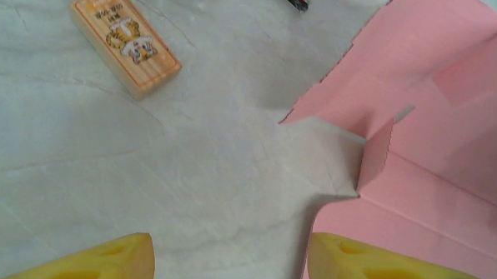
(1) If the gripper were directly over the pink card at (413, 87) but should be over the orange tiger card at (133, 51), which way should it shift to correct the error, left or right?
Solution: left
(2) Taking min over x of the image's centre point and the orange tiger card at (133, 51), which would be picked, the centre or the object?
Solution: the object
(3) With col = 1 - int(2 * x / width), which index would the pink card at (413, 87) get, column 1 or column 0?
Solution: column 0
